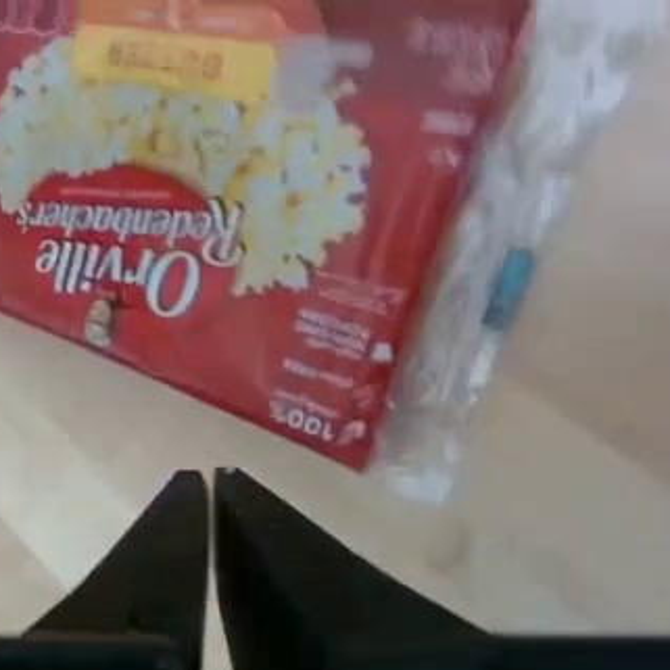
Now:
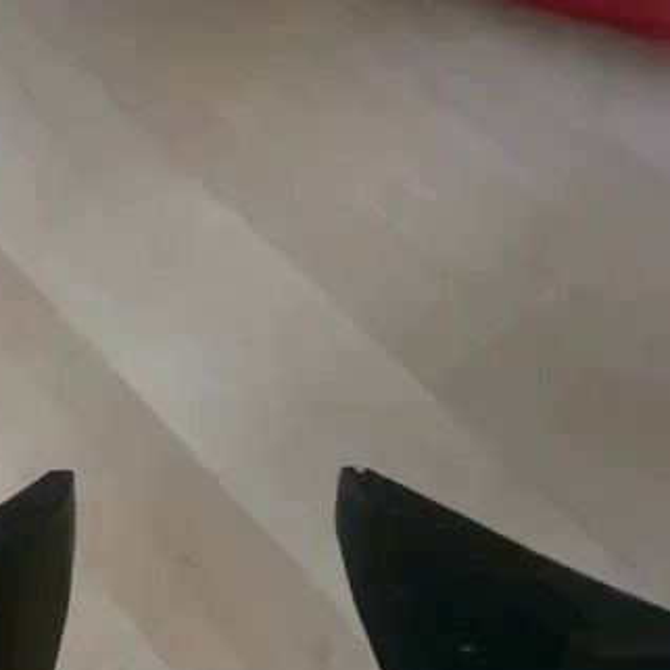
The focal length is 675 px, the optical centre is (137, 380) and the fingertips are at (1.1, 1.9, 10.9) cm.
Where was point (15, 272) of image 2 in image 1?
[8, 535]
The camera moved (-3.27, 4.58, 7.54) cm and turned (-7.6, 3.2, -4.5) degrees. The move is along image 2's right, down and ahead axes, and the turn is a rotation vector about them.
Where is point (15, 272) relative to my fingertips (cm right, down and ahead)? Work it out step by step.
Match in image 1: (8, 535)
Lens distortion: small
Without the rotation = (8, 535) rotated by (7.6, -3.2, 4.5) degrees = (-37, 433)
Shift in y = 433 − 272 = 161 px
Pixels from centre = 433 − 380 = 53 px
Depth = (focal length × move down − pixels from centre × move ahead) / shift = (675 × 4.58 − 53 × 7.54) / 161 = (3091.5 − 399.62) / 161 = 2691.88 / 161 = 16.7 cm
Right of the camera = (x − centre x) × depth / focal length = (15 − 137) × 16.7 / 675 = -3.0 cm
Down from the camera = (y − centre y) × depth / focal length = (272 − 380) × 16.7 / 675 = -2.7 cm
From the fingertips = (right, down, depth) − fingertips = (-3.0, -2.7, 16.7) − (1.1, 1.9, 10.9) = (-4.1, -4.6, 5.8) cm
If I closed now, would that point be between the fingertips? no
